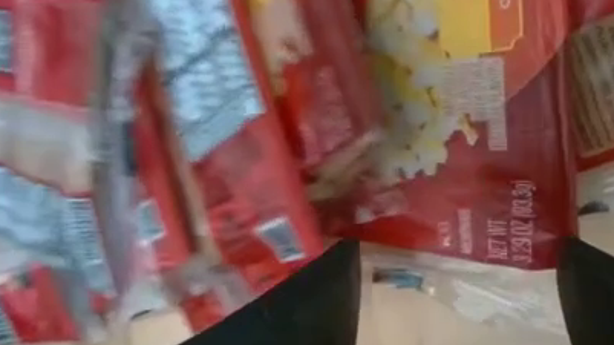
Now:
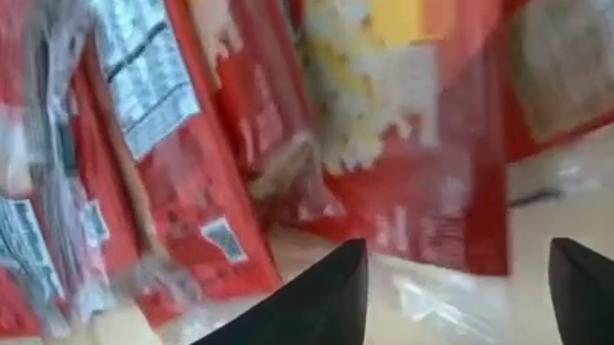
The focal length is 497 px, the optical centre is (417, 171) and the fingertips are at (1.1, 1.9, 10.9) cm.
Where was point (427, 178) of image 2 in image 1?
[494, 183]
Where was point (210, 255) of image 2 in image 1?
[263, 256]
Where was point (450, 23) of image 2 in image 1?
[519, 37]
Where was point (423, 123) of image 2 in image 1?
[489, 131]
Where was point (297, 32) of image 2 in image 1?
[362, 44]
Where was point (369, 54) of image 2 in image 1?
[434, 66]
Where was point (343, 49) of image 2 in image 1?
[407, 62]
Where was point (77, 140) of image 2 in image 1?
[136, 140]
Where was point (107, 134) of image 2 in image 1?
[163, 135]
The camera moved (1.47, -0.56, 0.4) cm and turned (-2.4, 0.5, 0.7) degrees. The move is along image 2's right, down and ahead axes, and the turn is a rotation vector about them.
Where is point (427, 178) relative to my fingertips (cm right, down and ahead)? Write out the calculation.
In image 1: (494, 183)
Lens distortion: small
Corrected for the turn = (494, 183) rotated by (2.4, -0.5, -0.7) degrees = (490, 161)
Disparity in x = 490 - 427 = 63 px
Pixels from centre = 490 - 417 = 73 px
Depth = (focal length * move right - pixels from centre * move ahead) / disparity = (497 * 1.47 - 73 * 0.4) / 63 = (730.59 - 29.2) / 63 = 701.39 / 63 = 11.1 cm
Right of the camera = (x - centre x) * depth / focal length = (427 - 417) * 11.1 / 497 = 0.2 cm
Down from the camera = (y - centre y) * depth / focal length = (178 - 171) * 11.1 / 497 = 0.2 cm
Offset = (right, down, depth) - fingertips = (0.2, 0.2, 11.1) - (1.1, 1.9, 10.9) = (-0.9, -1.7, 0.2) cm
Between the fingers? maybe
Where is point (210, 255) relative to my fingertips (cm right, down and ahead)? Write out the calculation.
In image 1: (263, 256)
Lens distortion: small
Corrected for the turn = (263, 256) rotated by (2.4, -0.5, -0.7) degrees = (260, 237)
Disparity in x = 260 - 210 = 50 px
Pixels from centre = 260 - 417 = -157 px
Depth = (focal length * move right - pixels from centre * move ahead) / disparity = (497 * 1.47 - (-157) * 0.4) / 50 = (730.59 - (-62.8)) / 50 = 793.39 / 50 = 15.9 cm
Right of the camera = (x - centre x) * depth / focal length = (210 - 417) * 15.9 / 497 = -6.6 cm
Down from the camera = (y - centre y) * depth / focal length = (255 - 171) * 15.9 / 497 = 2.7 cm
Offset = (right, down, depth) - fingertips = (-6.6, 2.7, 15.9) - (1.1, 1.9, 10.9) = (-7.7, 0.8, 5.0) cm
Between the fingers? no
